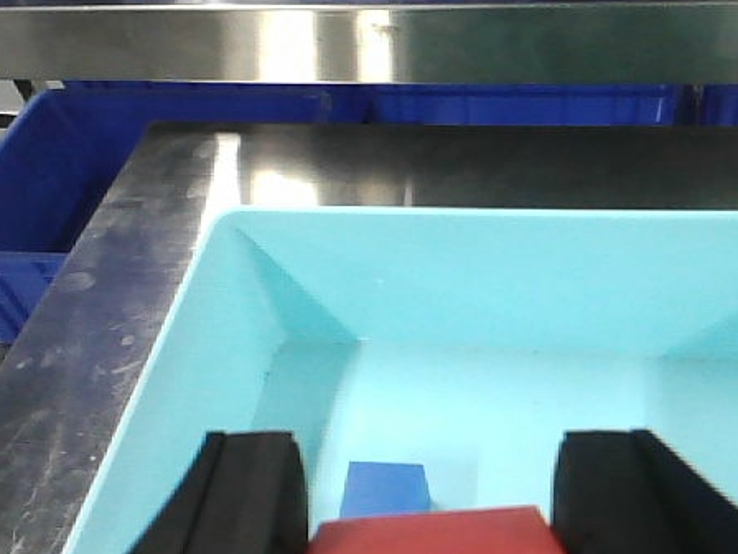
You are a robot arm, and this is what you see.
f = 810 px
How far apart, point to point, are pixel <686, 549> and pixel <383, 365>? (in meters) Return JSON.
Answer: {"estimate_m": 0.37}
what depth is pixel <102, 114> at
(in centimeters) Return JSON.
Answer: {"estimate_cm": 112}
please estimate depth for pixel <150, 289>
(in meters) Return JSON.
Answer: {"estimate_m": 0.50}
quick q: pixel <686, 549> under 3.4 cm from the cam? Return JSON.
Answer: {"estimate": false}
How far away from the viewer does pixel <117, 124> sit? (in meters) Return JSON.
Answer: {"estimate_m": 1.12}
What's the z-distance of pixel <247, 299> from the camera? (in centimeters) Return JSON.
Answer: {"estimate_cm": 42}
